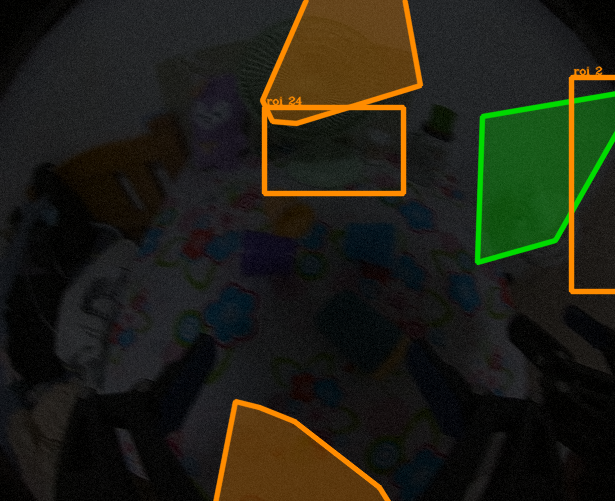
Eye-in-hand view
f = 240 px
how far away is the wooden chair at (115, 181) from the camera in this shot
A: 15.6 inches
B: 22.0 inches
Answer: B
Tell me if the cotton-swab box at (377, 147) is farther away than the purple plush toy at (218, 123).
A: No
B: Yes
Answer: B
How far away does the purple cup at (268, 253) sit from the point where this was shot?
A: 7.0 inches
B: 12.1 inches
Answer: B
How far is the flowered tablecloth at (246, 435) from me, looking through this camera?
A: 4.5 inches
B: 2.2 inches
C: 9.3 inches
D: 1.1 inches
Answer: C
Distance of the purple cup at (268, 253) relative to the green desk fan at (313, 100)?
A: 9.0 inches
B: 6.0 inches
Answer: A
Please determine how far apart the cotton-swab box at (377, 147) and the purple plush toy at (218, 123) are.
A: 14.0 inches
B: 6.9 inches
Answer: A
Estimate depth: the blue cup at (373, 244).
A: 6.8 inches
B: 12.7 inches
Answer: B
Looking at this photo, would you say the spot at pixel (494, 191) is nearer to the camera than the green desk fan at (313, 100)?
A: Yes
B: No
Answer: B
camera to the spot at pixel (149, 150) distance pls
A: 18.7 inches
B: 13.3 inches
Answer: A
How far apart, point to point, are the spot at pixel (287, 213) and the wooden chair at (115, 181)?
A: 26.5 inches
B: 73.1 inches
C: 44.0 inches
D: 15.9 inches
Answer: A
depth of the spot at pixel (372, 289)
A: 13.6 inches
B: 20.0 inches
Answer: A
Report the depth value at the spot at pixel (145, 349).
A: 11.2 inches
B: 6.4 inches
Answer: A
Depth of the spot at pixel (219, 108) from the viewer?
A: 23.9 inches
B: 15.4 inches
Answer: B
